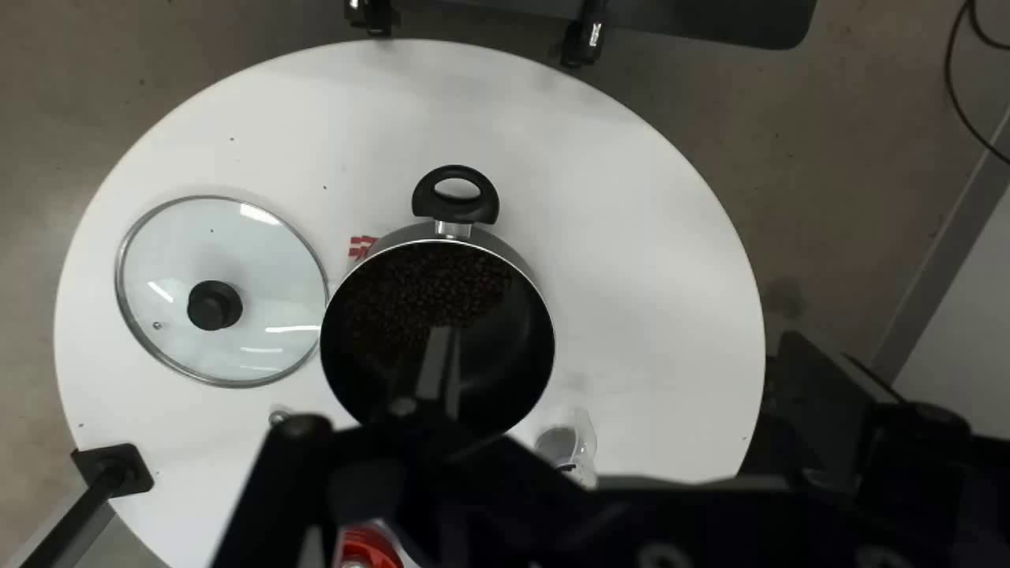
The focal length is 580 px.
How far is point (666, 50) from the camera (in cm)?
127.1
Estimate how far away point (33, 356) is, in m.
1.573
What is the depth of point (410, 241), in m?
0.563
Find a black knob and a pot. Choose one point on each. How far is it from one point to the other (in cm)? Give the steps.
Black knob: at (215, 302), depth ≈ 63.5 cm
Pot: at (439, 277), depth ≈ 66.6 cm
Difference across the image ≈ 24.4 cm
Depth difference = 66.6 - 63.5 = 3.1 cm
Total distance = √(difference across the image² + depth difference²) = √(24.4² + 3.1²) = 24.6 cm
